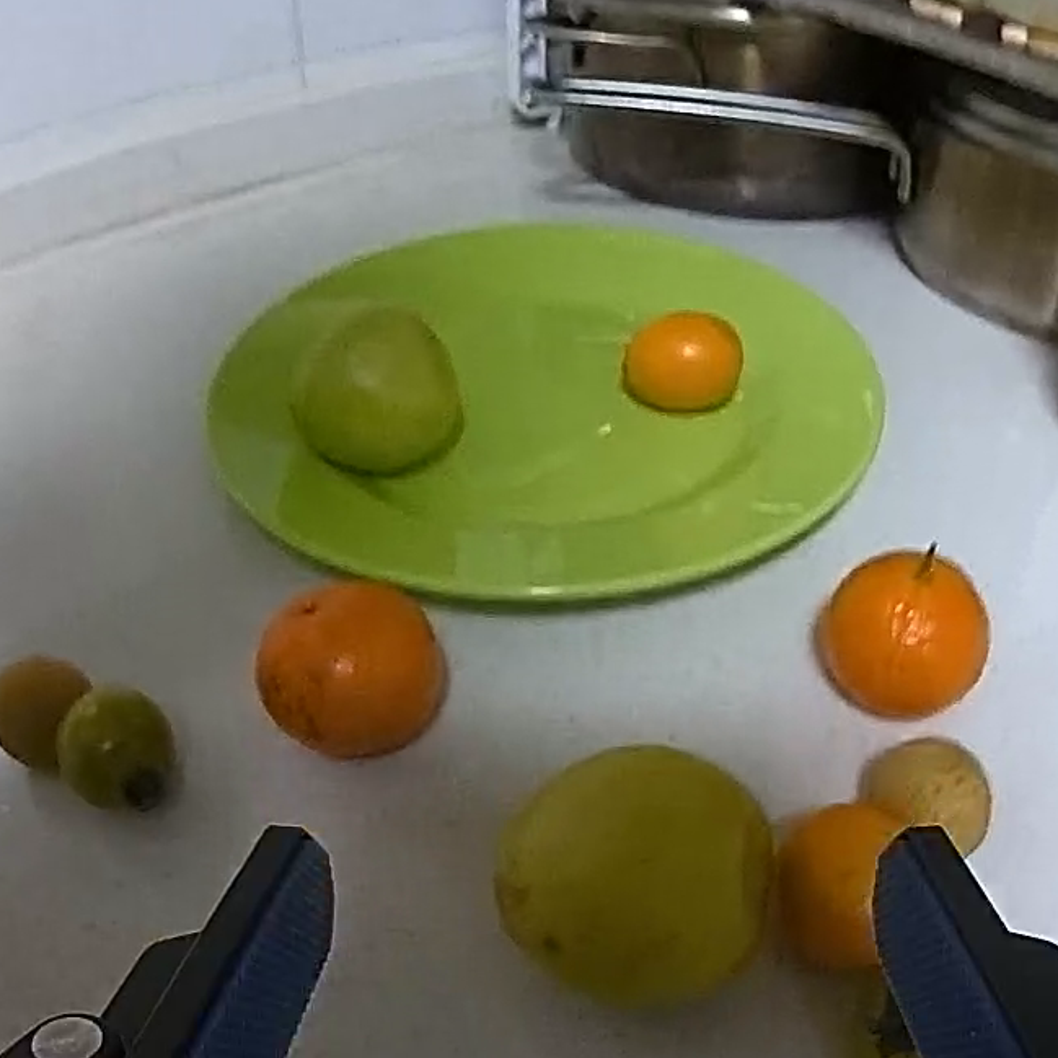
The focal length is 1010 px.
If a robot told to pick up whichever of the round orange fruit near (900, 634) or the big yellow-green fruit near (638, 863) is on the right grabbed the wrong one, which did it grab? Return JSON.
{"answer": "the big yellow-green fruit"}
To get the small orange near (683, 362) sharp after focusing on the big yellow-green fruit near (638, 863), would the focus have to move closer in? Return JSON.
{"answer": "no"}
A person stands opposite the camera, facing it. Is 'reach left from the small orange near (683, 362)' the right advice for getting the round orange fruit near (900, 634)? Return JSON.
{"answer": "yes"}
If pixel size alone were used to judge real size, would that method underestimate or overestimate the big yellow-green fruit near (638, 863) relative to the small orange near (683, 362)? Return JSON.
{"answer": "overestimate"}
